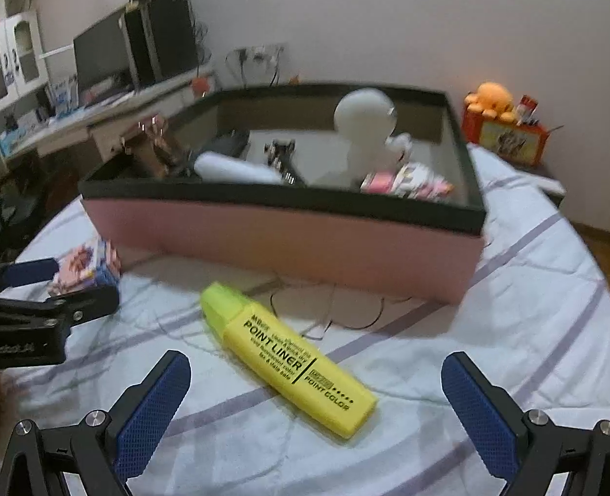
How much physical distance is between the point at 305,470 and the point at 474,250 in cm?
11.6

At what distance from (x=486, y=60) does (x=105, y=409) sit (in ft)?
4.57

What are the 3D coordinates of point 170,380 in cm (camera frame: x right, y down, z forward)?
(-4.7, 4.5, 8.9)

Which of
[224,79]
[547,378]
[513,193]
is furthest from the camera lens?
[224,79]

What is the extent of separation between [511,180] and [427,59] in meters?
1.04

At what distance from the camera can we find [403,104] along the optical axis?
11.24 inches

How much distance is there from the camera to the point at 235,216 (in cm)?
15.2

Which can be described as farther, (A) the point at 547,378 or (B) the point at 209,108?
(B) the point at 209,108

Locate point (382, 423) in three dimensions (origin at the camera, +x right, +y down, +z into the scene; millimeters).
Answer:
(31, 69, 102)

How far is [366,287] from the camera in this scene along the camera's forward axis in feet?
0.51

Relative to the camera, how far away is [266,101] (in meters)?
0.33

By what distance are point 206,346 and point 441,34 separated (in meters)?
1.28

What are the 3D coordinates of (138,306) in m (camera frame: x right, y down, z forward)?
(-0.103, 0.034, 0.163)

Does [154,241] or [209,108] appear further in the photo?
[209,108]

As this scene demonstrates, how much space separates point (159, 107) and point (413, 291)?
3.684 feet

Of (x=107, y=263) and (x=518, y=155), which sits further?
(x=518, y=155)

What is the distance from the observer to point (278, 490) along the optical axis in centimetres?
8.6

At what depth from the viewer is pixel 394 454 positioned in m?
0.09

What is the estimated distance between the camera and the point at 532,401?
94 mm

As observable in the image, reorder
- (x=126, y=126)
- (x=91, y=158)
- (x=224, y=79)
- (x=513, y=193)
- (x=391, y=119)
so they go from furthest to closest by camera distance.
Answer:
1. (x=91, y=158)
2. (x=224, y=79)
3. (x=126, y=126)
4. (x=513, y=193)
5. (x=391, y=119)

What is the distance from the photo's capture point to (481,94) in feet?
2.77

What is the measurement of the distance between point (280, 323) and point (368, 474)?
7.6 cm

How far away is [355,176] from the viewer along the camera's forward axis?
22.2 cm
